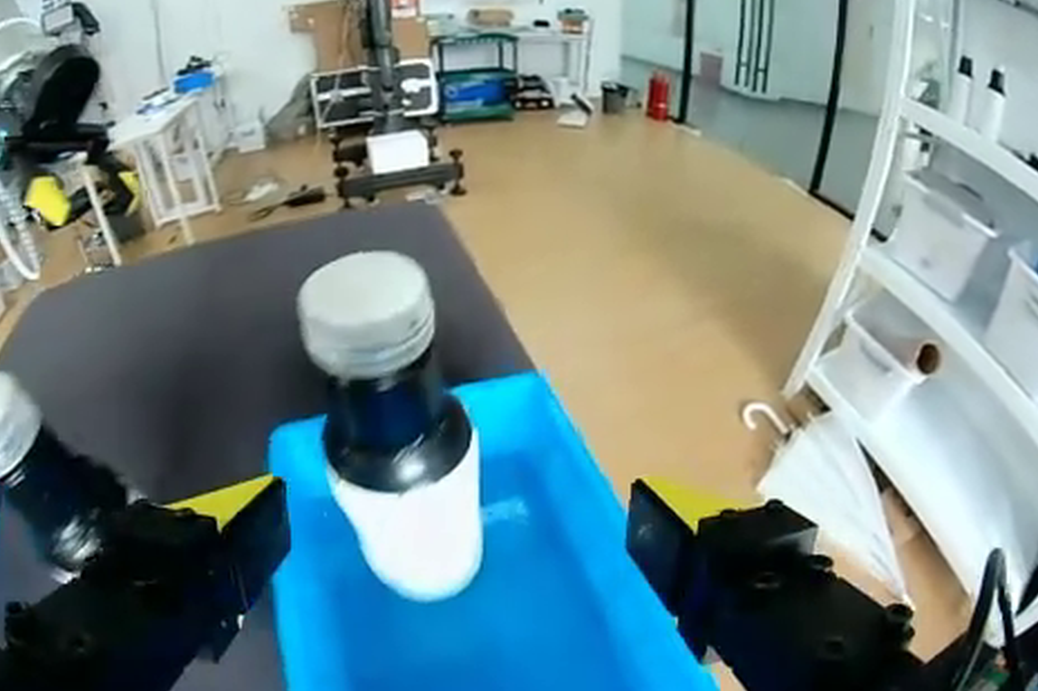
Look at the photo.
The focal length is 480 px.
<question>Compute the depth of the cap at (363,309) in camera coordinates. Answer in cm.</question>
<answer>Roughly 13.3cm.</answer>
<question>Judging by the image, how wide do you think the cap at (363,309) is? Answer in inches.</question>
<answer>It's about 1.6in across.</answer>
